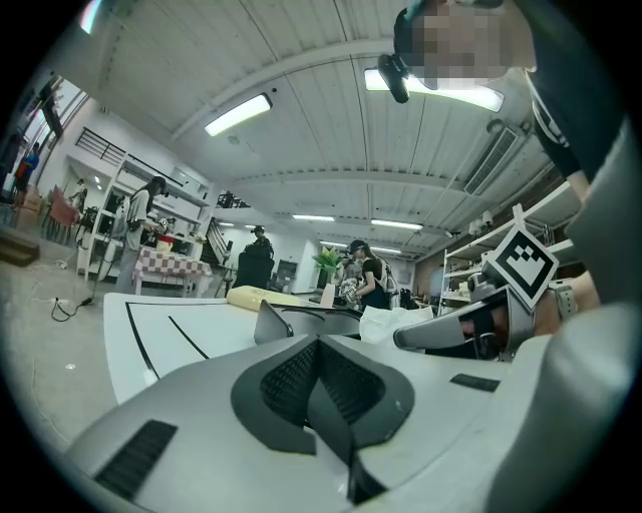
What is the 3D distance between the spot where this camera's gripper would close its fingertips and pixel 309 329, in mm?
120

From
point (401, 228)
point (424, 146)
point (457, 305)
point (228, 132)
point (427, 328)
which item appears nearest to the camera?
point (427, 328)

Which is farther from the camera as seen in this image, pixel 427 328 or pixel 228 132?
pixel 228 132

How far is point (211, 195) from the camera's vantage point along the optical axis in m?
3.10

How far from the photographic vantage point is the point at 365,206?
375.1 centimetres

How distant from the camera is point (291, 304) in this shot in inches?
19.03

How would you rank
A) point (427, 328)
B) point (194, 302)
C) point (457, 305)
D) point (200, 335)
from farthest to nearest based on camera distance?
point (457, 305) > point (194, 302) > point (200, 335) > point (427, 328)

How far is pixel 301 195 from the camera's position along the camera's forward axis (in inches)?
152.22

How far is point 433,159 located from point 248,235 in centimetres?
528.2

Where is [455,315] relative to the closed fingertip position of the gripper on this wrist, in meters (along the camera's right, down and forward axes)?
(0.122, 0.005, 0.004)

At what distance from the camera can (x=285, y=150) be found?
2377 mm

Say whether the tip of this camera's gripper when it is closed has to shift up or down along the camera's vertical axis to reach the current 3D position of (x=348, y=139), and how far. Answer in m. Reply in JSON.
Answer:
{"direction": "up", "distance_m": 1.776}

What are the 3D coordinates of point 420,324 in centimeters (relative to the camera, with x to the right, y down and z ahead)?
(10.6, 7.4, 13.8)

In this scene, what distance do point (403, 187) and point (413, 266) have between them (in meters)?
3.01

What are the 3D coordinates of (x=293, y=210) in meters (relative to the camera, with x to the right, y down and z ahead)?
(-0.940, -1.455, 4.814)

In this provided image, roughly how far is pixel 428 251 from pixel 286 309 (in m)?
5.38

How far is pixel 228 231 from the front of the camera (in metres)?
4.95

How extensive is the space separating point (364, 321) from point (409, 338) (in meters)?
0.07

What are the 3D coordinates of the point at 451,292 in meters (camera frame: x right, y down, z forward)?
(2.480, 0.708, 2.345)

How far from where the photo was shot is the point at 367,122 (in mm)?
1561

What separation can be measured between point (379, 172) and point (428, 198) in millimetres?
1287

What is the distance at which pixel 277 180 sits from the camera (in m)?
3.08

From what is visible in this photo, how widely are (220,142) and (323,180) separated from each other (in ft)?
7.24

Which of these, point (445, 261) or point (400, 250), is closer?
point (445, 261)

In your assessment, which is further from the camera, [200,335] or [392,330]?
[200,335]

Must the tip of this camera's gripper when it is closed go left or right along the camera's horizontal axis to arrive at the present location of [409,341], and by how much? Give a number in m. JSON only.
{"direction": "right", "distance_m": 0.089}

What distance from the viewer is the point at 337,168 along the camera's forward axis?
2.64m
